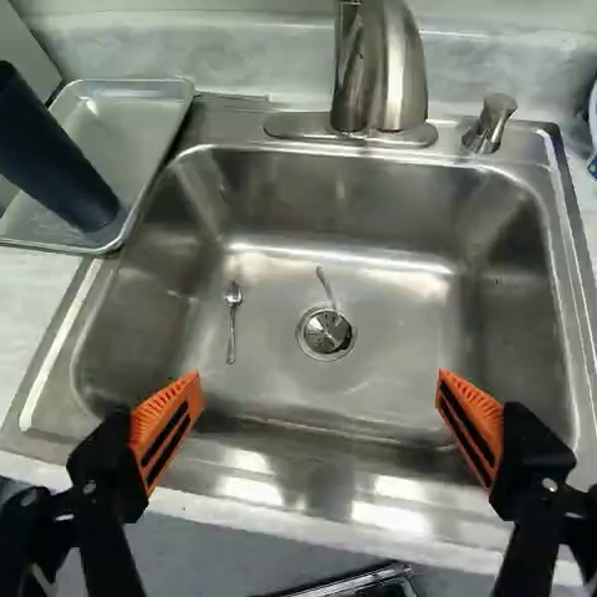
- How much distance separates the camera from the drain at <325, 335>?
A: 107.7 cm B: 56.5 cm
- B
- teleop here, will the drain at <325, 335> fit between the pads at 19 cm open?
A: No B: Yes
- B
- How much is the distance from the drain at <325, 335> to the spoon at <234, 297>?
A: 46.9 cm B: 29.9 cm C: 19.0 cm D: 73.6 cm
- C
